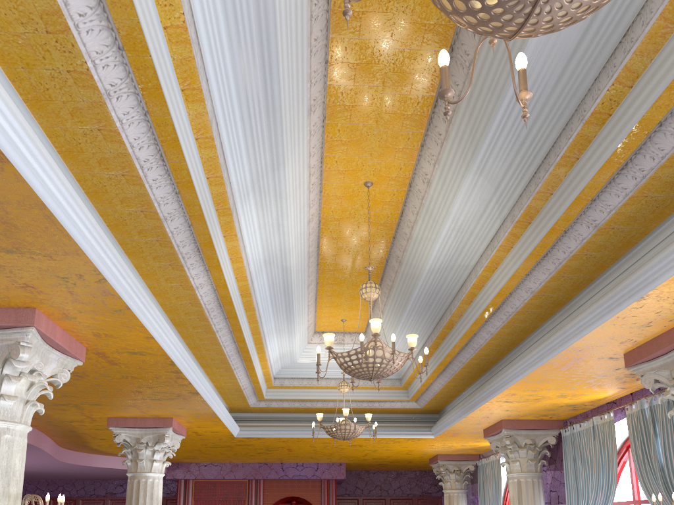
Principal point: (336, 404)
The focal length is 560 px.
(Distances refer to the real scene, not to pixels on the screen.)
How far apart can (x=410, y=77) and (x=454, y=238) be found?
182 cm

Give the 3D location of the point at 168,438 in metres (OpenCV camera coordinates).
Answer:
(-2.76, 0.57, 9.22)

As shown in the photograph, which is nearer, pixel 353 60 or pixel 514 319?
pixel 353 60

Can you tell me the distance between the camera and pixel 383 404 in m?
11.1

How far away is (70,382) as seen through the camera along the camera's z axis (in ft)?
22.6

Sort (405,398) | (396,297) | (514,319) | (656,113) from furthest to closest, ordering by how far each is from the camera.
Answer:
(405,398), (396,297), (514,319), (656,113)

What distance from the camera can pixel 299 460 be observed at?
15.4m

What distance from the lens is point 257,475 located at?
1577 cm

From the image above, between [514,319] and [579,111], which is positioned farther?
[514,319]

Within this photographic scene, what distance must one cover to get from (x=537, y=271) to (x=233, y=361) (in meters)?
4.43

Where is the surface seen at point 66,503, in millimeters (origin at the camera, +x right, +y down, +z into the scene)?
(-8390, 3092, 17504)

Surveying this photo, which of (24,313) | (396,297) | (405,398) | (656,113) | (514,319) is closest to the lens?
(656,113)

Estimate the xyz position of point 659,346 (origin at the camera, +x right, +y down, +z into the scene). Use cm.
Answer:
(300, -54, 525)

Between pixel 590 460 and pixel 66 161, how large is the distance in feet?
25.4

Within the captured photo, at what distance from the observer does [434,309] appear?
300 inches

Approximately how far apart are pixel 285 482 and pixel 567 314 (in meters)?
11.4

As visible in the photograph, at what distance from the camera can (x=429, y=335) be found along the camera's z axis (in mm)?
8336

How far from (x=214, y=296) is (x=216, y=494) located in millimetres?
10901

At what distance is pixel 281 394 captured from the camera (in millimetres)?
10837

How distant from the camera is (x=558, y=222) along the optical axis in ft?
14.9

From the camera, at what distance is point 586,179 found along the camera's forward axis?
3.99 metres

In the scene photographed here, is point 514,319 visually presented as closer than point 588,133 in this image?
No

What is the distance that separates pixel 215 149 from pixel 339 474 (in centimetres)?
1255
